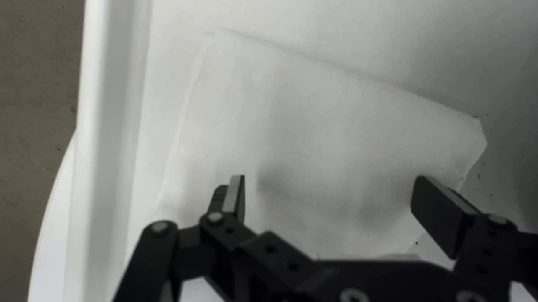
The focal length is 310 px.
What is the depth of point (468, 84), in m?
0.188
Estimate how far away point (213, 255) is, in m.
0.113
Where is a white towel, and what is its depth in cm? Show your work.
Position in the image: (331, 137)
Endpoints: (180, 122), (412, 188)
Apparent span = sqrt((412 - 180)^2 + (188 - 122)^2) = 241 px
True span ≈ 13.4 cm
Depth = focal length * true span / apparent span = 310 * 13.4 / 241 = 17.2 cm
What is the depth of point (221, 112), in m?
0.173
